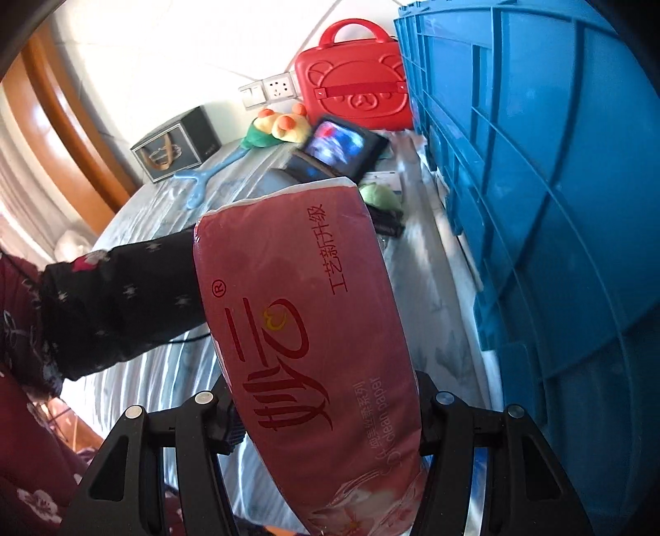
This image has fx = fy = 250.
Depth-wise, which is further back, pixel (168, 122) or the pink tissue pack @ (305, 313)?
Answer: pixel (168, 122)
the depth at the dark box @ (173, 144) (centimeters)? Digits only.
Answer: 58.9
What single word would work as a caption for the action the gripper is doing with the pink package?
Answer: Holding
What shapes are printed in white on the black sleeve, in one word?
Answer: Stars
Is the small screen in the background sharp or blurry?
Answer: Somewhat blurry
